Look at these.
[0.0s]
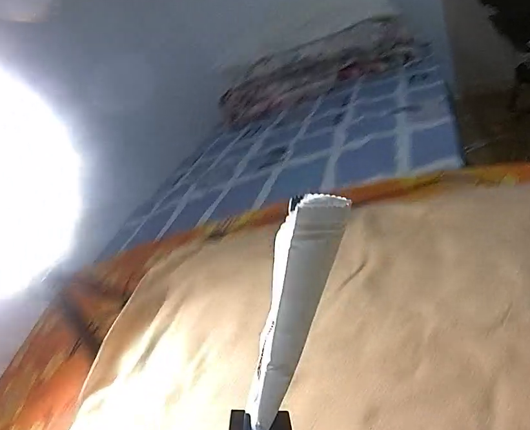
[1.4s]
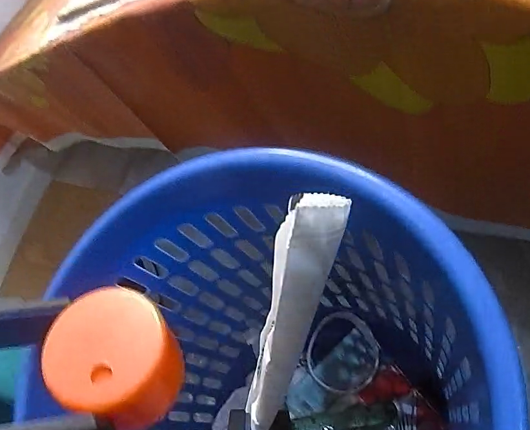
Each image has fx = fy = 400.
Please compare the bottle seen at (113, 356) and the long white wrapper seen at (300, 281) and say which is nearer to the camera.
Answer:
The long white wrapper
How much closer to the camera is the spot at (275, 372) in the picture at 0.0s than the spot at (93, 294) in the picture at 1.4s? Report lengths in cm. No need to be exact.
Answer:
3 cm
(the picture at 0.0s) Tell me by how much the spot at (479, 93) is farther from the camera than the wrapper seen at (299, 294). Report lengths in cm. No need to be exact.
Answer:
About 146 cm
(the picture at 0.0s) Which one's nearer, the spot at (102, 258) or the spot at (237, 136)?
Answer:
The spot at (102, 258)
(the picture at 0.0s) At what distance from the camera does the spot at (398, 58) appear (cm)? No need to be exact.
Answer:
About 122 cm
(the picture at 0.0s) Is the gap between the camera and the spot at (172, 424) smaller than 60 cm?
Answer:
Yes
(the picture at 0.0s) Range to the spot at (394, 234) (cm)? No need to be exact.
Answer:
About 45 cm
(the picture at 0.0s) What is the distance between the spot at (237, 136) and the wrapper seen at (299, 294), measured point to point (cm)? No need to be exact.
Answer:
About 131 cm
